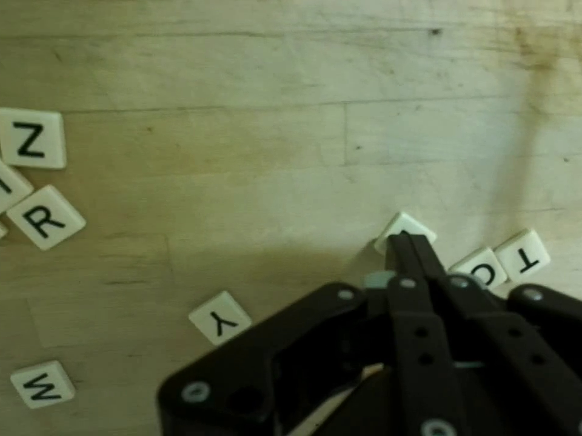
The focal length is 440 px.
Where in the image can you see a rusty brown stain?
[576,51]

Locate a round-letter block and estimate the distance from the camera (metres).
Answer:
(479, 264), 0.181 metres

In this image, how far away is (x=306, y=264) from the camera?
180 mm

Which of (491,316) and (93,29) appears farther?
(93,29)

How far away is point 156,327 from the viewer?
0.188m

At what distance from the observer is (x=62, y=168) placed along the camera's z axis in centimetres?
15.8

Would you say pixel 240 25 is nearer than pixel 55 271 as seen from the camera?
Yes

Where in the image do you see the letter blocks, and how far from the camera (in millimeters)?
[219, 309], 182 millimeters

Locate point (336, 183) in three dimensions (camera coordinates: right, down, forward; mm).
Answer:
(18, -13, 168)

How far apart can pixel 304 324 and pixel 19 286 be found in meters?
0.128

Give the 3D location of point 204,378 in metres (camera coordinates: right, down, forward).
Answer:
(-0.017, 0.032, 0.090)

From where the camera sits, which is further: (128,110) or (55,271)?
(55,271)

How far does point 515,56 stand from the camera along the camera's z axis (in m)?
0.153

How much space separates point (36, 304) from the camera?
18.1 cm

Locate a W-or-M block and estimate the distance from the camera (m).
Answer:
(43, 384), 0.190 m

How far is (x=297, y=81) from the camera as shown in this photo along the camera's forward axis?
154 millimetres

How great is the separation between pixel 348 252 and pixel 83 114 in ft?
0.352

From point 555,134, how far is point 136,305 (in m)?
0.178

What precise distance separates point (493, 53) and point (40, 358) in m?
0.212

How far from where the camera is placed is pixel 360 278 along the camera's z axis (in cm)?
18.4

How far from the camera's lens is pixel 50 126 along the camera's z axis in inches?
5.99
